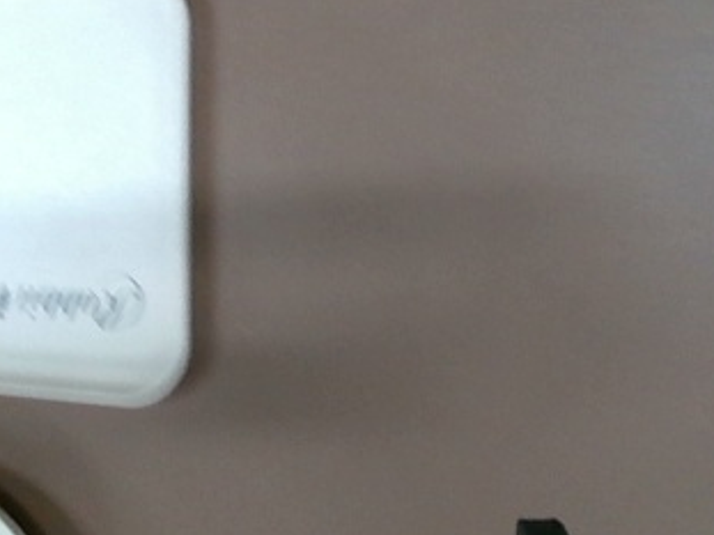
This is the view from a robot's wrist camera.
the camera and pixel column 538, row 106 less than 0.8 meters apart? Yes.
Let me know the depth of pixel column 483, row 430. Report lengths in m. 0.428 meters.
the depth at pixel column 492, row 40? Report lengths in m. 0.401 meters.
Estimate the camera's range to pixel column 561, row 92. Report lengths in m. 0.398 meters.
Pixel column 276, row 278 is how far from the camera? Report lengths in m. 0.441 meters.
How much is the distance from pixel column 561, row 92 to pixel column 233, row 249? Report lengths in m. 0.174 meters.
